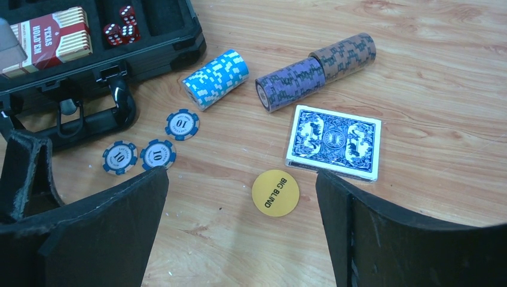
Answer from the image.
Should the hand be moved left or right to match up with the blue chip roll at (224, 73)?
left

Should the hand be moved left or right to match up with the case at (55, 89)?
left

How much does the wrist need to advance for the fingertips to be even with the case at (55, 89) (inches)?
5.1in

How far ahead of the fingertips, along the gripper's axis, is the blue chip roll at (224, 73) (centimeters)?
15.4cm

